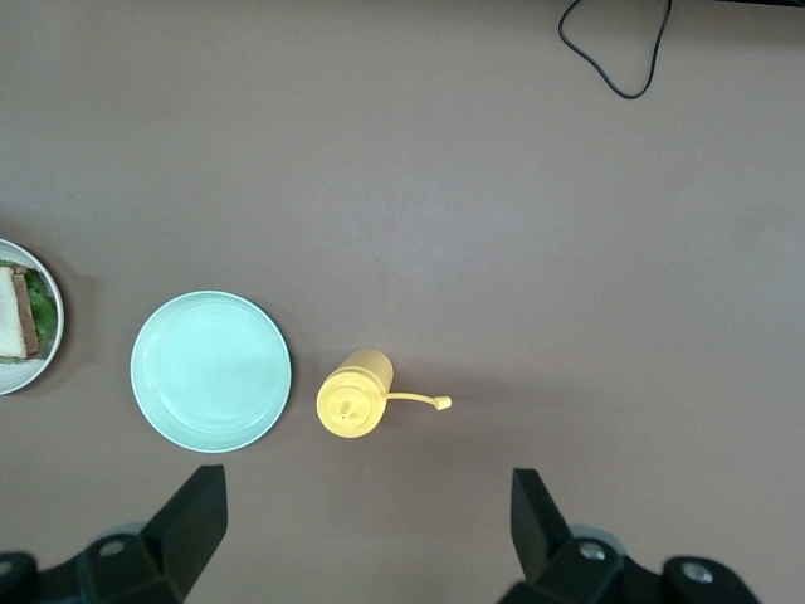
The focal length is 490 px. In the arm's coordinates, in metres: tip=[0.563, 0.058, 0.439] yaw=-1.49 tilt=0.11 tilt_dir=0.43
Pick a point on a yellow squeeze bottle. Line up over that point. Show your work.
Yellow squeeze bottle: pixel (350, 402)
Spot straight below the gripper: (407, 347)
Offset right in the image ≈ -0.047 m
Offset up in the image ≈ -0.031 m
Image right, in the arm's axes = (cos(yaw), sin(yaw)) = (cos(-1.49), sin(-1.49)) = (0.081, -0.997)
Image up, in the arm's axes = (-sin(yaw), cos(yaw)) = (0.997, 0.081)
Move = offset right × image right + offset up × image up = -0.047 × (0.081, -0.997) + (-0.031) × (0.997, 0.081) = (-0.035, 0.044) m
New position = tip + move = (0.563, 0.058) + (-0.035, 0.044) = (0.528, 0.102) m
Length of the move = √((-0.035)² + 0.044²) = 0.056 m
Lined up already (within 0.02 m)? 0.056 ≥ 0.02, so no
